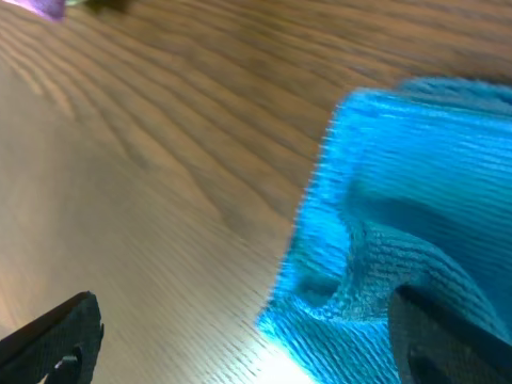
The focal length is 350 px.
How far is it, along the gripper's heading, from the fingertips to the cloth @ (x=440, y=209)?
1.6 cm
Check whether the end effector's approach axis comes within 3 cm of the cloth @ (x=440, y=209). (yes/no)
no
